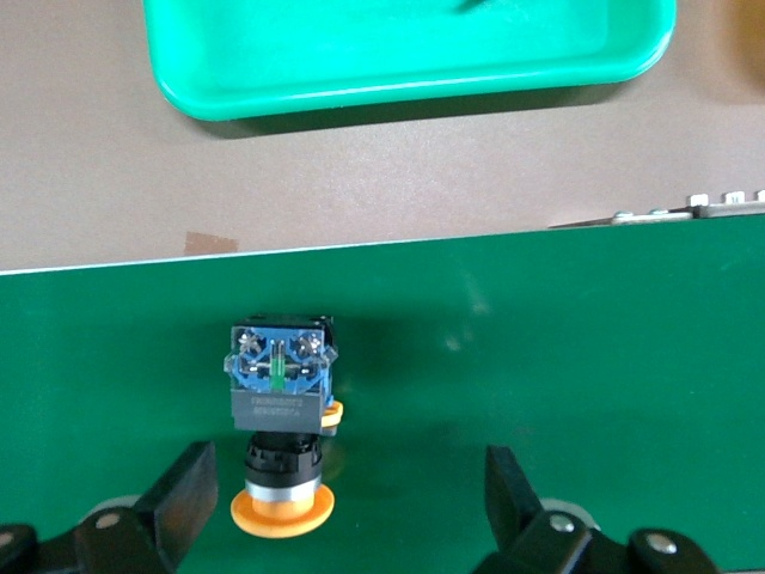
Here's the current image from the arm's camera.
The camera sees the yellow-orange button located at column 283, row 435 at a depth of 16cm.
